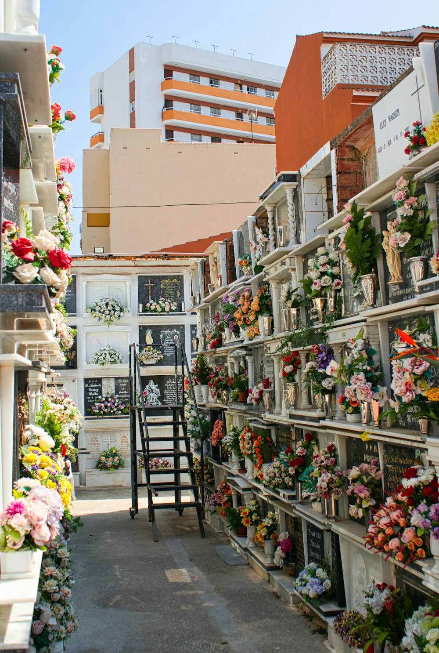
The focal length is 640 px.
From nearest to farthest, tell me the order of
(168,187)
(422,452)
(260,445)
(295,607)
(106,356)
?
(422,452)
(295,607)
(260,445)
(106,356)
(168,187)

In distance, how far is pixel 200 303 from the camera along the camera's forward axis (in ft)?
46.6

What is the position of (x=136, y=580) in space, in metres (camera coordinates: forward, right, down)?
(8.68, -1.13, 3.47)

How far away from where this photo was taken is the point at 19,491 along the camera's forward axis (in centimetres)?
399

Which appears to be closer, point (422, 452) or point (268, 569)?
point (422, 452)

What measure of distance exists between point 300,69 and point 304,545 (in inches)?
327

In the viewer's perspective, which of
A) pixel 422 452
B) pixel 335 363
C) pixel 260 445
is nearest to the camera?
pixel 422 452

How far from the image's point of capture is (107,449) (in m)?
17.5

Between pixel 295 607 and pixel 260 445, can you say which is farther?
pixel 260 445

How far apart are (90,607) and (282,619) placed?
237cm

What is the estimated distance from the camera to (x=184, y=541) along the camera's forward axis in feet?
36.0

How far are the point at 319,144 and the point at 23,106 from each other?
299 inches

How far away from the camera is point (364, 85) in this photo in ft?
30.2

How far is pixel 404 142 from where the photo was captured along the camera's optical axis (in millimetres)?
5152

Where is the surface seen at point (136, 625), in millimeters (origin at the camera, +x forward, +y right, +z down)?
(7027, -920, 3304)

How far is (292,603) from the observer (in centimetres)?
727

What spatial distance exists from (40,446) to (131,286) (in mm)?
12658

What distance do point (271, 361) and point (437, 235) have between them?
4.95 metres

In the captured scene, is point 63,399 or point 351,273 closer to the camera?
point 351,273

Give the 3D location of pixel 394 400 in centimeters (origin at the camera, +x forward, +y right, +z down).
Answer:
(513, 141, 59)

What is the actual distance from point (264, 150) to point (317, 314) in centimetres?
1686

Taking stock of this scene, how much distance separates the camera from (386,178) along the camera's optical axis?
4852 mm

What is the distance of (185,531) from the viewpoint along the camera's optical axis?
11.8 meters
